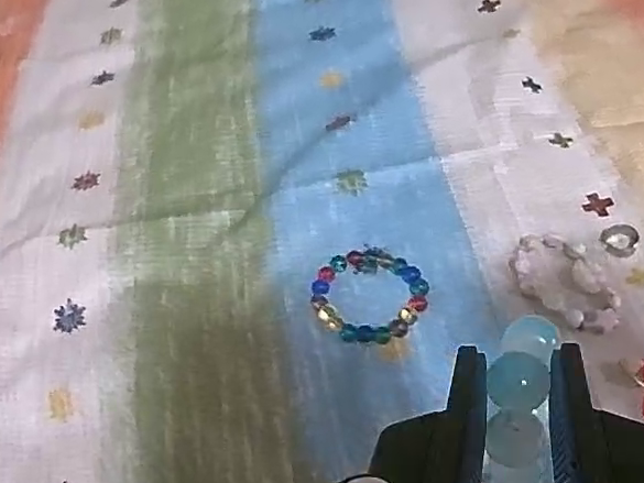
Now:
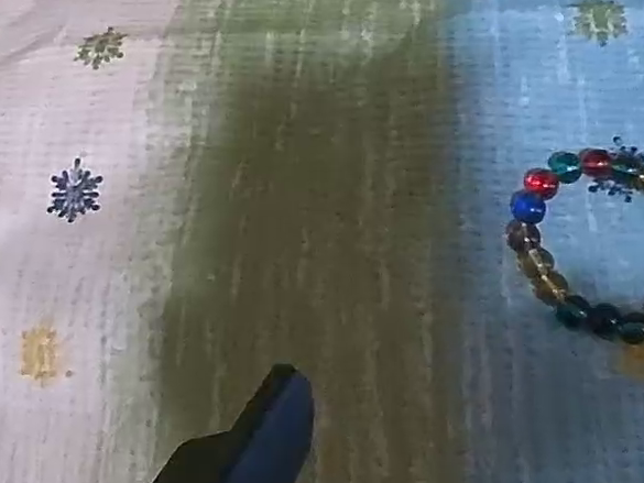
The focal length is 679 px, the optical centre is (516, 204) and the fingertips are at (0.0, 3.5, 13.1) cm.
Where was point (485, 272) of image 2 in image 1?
[301, 323]
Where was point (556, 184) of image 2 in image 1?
[334, 273]
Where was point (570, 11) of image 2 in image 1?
[334, 181]
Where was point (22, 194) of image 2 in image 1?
[35, 322]
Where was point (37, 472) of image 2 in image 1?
[65, 469]
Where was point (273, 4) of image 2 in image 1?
[170, 202]
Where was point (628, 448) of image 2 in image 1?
[386, 395]
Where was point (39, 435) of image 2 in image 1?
[64, 449]
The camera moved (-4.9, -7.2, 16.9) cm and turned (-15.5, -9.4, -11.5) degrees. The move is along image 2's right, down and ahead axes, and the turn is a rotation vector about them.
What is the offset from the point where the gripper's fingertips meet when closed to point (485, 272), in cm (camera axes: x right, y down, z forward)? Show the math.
Same point in image 1: (301, 323)
Lens distortion: small
With the camera's turn undone = (301, 323) rotated by (15.5, 9.4, 11.5) degrees = (419, 105)
Disparity in y = 105 - 272 = -167 px
Pixels from centre = 105 - 204 = -99 px
Depth = (focal length * move down - pixels from centre * move ahead) / disparity = (679 * (-7.2) - (-99) * 16.9) / (-167) = (-4888.8 - (-1673.1)) / (-167) = -3215.7 / (-167) = 19.3 cm
Right of the camera = (x - centre x) * depth / focal length = (485 - 516) * 19.3 / 679 = -0.9 cm
Down from the camera = (y - centre y) * depth / focal length = (272 - 204) * 19.3 / 679 = 1.9 cm
Offset = (right, down, depth) - fingertips = (-0.9, 1.9, 19.3) - (0.0, 3.5, 13.1) = (-0.9, -1.6, 6.2) cm
Between the fingers? no
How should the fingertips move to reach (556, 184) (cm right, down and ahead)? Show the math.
Same point in image 1: (334, 273)
Lens distortion: small
With the camera's turn undone = (334, 273) rotated by (15.5, 9.4, 11.5) degrees = (456, 63)
Disparity in y = 63 - 184 = -121 px
Pixels from centre = 63 - 204 = -141 px
Depth = (focal length * move down - pixels from centre * move ahead) / disparity = (679 * (-7.2) - (-141) * 16.9) / (-121) = (-4888.8 - (-2382.9)) / (-121) = -2505.9 / (-121) = 20.7 cm
Right of the camera = (x - centre x) * depth / focal length = (556 - 516) * 20.7 / 679 = 1.2 cm
Down from the camera = (y - centre y) * depth / focal length = (184 - 204) * 20.7 / 679 = -0.6 cm
Offset = (right, down, depth) - fingertips = (1.2, -0.6, 20.7) - (0.0, 3.5, 13.1) = (1.2, -4.1, 7.6) cm
Between the fingers? no
